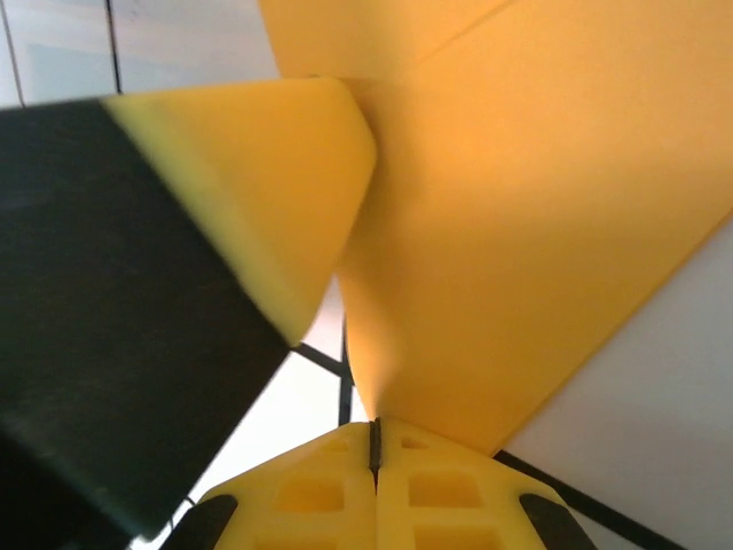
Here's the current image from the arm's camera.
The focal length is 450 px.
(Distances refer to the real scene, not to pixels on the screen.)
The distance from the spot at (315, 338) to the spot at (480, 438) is 43 millimeters.
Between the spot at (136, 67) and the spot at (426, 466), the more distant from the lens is the spot at (136, 67).
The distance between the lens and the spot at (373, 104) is 78 millimeters.
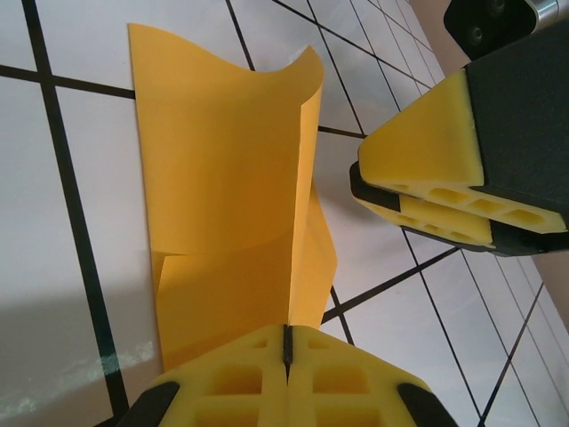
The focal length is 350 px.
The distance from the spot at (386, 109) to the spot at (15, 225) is 290 millimeters.
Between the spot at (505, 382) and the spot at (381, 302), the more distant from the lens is the spot at (505, 382).
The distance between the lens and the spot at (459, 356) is 229 millimeters.
